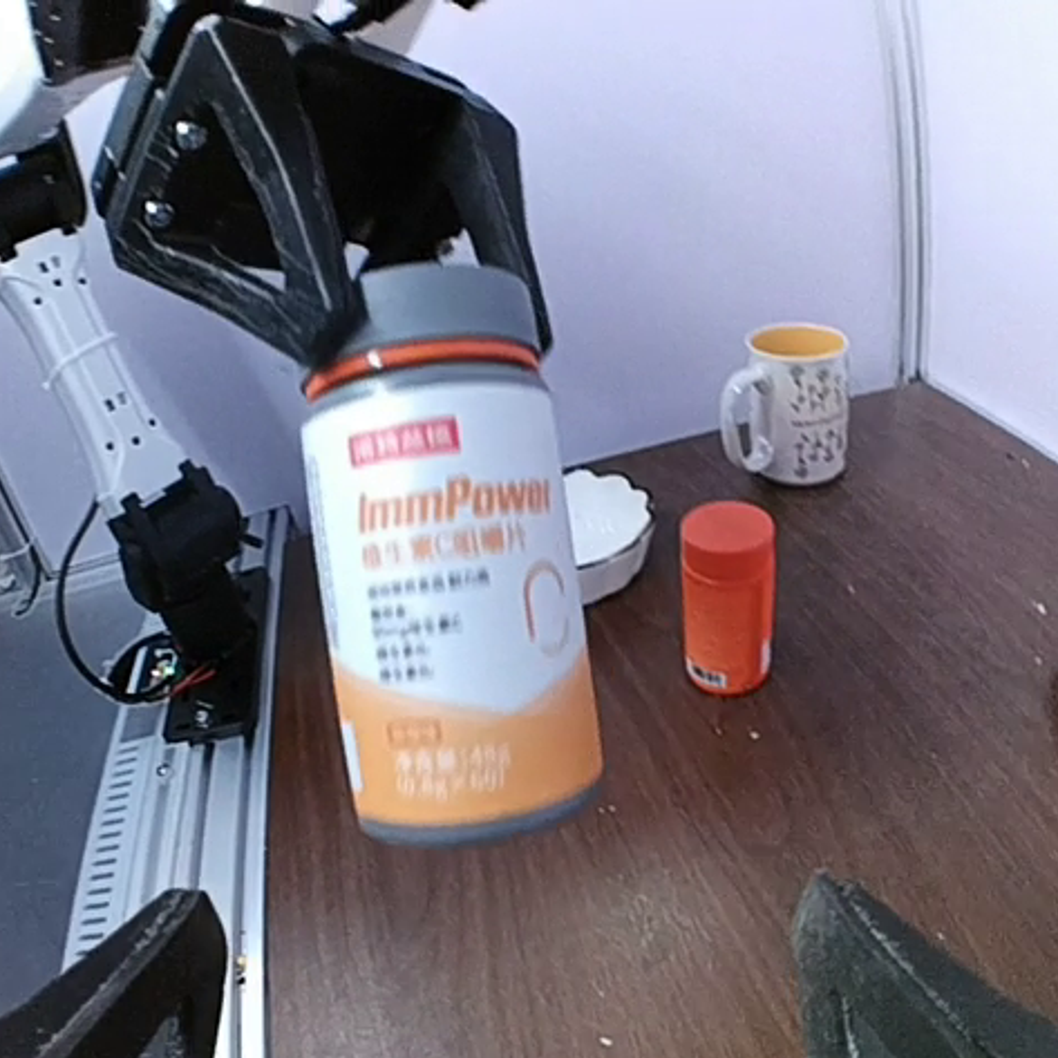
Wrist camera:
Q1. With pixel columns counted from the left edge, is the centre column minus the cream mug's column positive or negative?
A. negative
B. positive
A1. A.

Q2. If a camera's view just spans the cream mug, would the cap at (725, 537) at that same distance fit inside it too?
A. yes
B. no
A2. A.

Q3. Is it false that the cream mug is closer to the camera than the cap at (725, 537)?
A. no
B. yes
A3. B.

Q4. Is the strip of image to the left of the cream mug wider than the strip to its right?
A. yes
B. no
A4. A.

